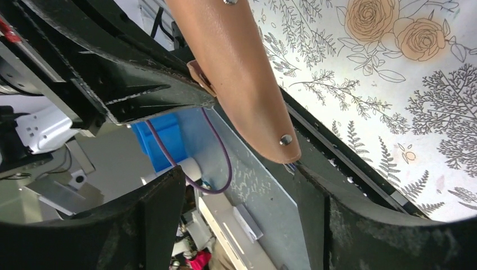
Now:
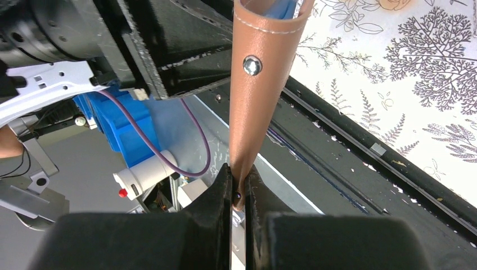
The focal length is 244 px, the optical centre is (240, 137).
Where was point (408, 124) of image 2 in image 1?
[432, 182]
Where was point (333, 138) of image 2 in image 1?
[349, 179]
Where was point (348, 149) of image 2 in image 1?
[364, 194]
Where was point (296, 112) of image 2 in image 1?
[312, 146]
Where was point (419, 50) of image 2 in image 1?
[446, 107]
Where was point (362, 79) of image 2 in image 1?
[381, 127]
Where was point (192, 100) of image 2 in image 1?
[214, 116]
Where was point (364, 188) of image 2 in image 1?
hidden
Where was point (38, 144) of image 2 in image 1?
[78, 145]
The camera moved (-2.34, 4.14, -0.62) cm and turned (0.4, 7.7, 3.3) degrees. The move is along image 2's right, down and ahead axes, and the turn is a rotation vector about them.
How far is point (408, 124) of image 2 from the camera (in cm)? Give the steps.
Match in image 1: (432, 182)
Lens distortion: small
With the camera's turn undone = (432, 182) rotated by (-0.4, -7.7, -3.3) degrees = (386, 170)
Disparity in y = 170 - 124 = 46 px
Pixels from centre = 170 - 137 = 33 px
Depth = (focal length × move down - pixels from centre × move ahead) / disparity = (244 × 4.14 - 33 × (-0.62)) / 46 = (1010.16 - (-20.46)) / 46 = 1030.62 / 46 = 22.4 cm
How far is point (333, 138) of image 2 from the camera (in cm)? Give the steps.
Match in image 1: (349, 179)
Lens distortion: small
With the camera's turn undone = (349, 179) rotated by (-0.4, -7.7, -3.3) degrees = (314, 174)
Disparity in y = 174 - 138 = 36 px
Pixels from centre = 174 - 137 = 37 px
Depth = (focal length × move down - pixels from centre × move ahead) / disparity = (244 × 4.14 - 37 × (-0.62)) / 36 = (1010.16 - (-22.94)) / 36 = 1033.1 / 36 = 28.7 cm
